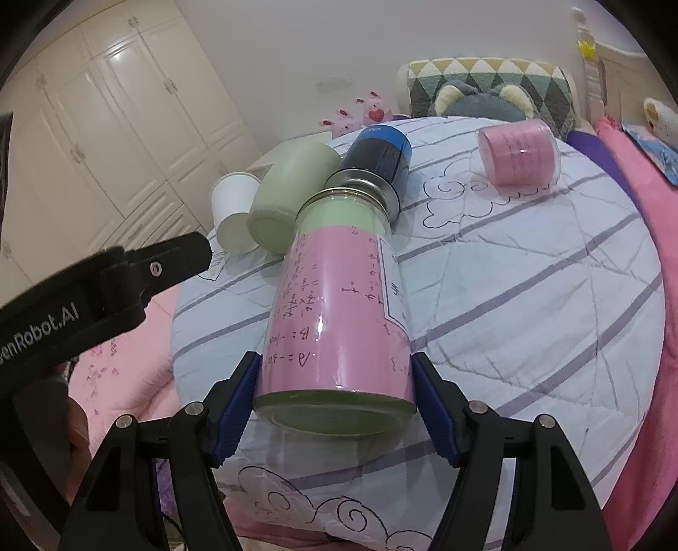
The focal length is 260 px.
- Need depth of the point at x=334, y=438 from the camera.
1) 23 cm
2) 6 cm
3) 12 cm
- 3
- With the point at x=449, y=274 as zero, what's the depth of the point at x=343, y=175?
1) 18 cm
2) 3 cm
3) 5 cm
4) 10 cm
- 2
- I want to know how far the point at x=543, y=304 is from the point at x=449, y=274.
1) 13 cm
2) 7 cm
3) 3 cm
4) 25 cm
- 2
- Would the point at x=204, y=203 be farther from the viewpoint than the point at x=421, y=82?
1) No
2) Yes
- 2
- Distance from camera to the point at x=340, y=452: does it exceed 15 cm?
1) No
2) Yes
- 1
